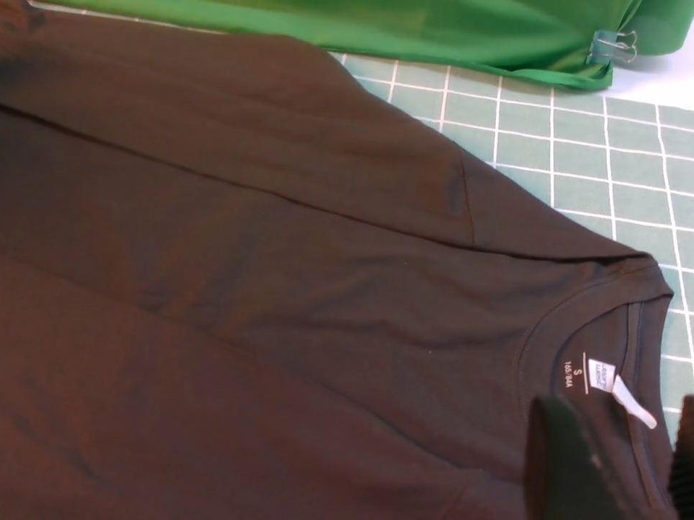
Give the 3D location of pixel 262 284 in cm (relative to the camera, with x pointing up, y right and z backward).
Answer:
(-1.7, -5.9, -46.1)

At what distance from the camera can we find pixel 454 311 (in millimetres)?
453

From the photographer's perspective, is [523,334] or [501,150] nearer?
[523,334]

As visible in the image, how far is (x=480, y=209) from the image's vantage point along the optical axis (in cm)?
49.9

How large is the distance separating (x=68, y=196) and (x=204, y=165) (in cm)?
9.9

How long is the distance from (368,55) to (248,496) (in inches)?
16.16

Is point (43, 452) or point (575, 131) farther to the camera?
point (575, 131)

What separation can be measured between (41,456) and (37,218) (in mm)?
179

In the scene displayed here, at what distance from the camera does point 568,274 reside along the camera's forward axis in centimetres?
47.3

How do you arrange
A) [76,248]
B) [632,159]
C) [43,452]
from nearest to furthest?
1. [43,452]
2. [76,248]
3. [632,159]

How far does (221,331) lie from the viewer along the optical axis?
0.439 m

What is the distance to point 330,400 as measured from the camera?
0.413 meters

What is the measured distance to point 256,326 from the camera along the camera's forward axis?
17.38 inches

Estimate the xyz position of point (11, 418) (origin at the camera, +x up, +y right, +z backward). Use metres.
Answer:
(-0.094, -0.197, -0.402)

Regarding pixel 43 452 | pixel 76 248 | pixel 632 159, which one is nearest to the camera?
pixel 43 452

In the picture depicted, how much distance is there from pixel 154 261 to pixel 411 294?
0.595 feet

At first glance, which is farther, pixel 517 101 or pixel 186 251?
pixel 517 101

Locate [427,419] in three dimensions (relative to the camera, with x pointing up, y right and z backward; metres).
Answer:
(-0.100, 0.050, -0.406)

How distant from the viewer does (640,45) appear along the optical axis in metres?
0.589

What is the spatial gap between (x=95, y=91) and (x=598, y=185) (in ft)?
1.388

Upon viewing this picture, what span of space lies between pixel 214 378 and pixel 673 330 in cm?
32.0

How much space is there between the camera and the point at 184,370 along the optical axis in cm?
42.3

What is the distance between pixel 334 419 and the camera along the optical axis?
0.406 meters
